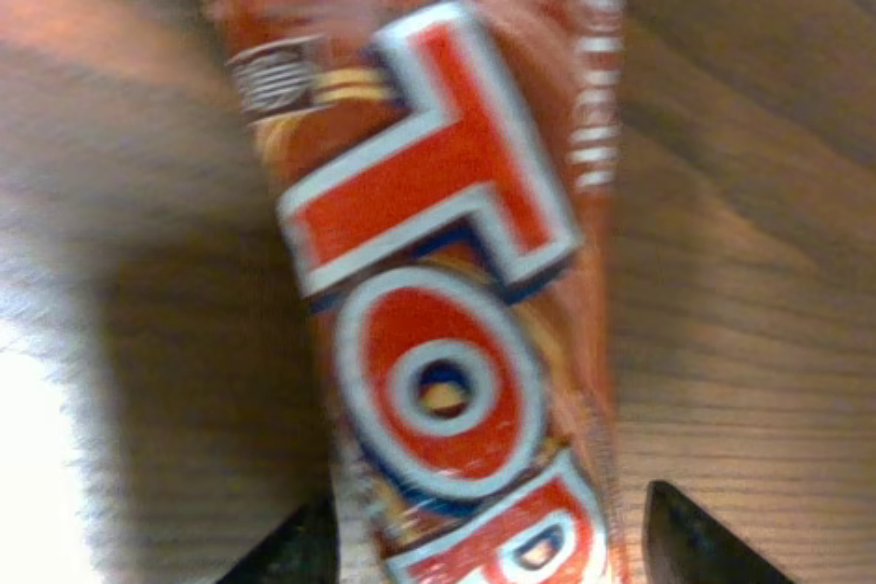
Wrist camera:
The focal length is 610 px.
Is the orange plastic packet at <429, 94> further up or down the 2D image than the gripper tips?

Up

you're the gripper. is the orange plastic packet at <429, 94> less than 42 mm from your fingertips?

No

